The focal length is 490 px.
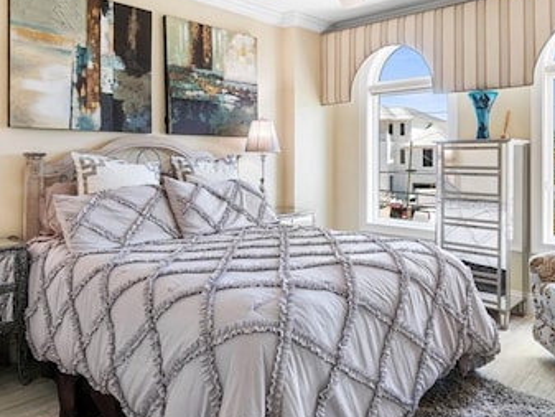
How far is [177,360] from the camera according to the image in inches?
71.3

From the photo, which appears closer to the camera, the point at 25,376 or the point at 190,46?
the point at 25,376

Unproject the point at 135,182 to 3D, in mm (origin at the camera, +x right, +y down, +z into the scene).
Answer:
(-908, -186, 3309)

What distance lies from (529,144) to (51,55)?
3635 mm

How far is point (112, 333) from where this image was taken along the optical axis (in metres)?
2.19

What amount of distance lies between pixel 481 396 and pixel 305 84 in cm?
331

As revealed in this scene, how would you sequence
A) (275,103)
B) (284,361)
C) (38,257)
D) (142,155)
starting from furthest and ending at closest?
(275,103)
(142,155)
(38,257)
(284,361)

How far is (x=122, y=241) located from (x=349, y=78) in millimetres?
2880

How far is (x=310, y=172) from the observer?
501cm

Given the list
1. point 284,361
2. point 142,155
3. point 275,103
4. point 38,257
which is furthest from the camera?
point 275,103

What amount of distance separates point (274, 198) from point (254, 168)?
0.40 meters

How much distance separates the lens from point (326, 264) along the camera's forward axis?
2.23m

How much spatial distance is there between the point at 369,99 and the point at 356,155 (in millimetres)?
615

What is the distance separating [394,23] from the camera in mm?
4344

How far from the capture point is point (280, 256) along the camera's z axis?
241 cm

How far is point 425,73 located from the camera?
4.56 metres

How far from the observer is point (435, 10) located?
403cm

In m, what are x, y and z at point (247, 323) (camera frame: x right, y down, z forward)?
(-0.09, 0.38, 1.71)

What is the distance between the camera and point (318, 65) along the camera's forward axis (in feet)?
16.4

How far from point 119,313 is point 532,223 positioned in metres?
3.27

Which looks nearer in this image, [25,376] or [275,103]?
[25,376]

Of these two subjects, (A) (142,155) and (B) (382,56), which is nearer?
(A) (142,155)

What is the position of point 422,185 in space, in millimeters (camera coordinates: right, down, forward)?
(1474, -238, 4813)
